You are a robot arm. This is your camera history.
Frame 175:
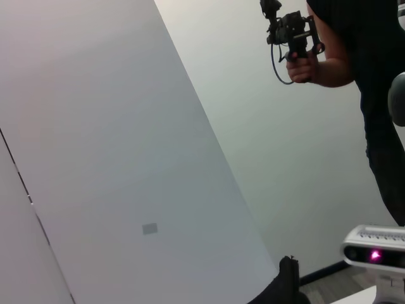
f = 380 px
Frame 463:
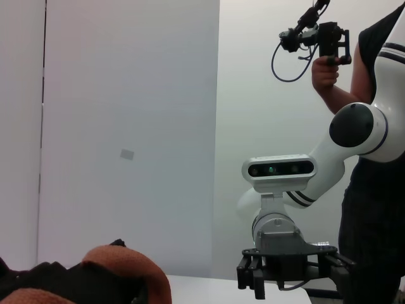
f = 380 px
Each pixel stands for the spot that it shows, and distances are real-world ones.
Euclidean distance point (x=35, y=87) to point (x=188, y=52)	1 foot
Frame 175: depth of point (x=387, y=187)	4 feet
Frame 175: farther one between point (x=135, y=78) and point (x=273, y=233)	point (x=273, y=233)
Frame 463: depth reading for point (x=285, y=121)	7 feet
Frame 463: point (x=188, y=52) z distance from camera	3 feet
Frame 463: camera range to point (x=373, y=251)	4 feet
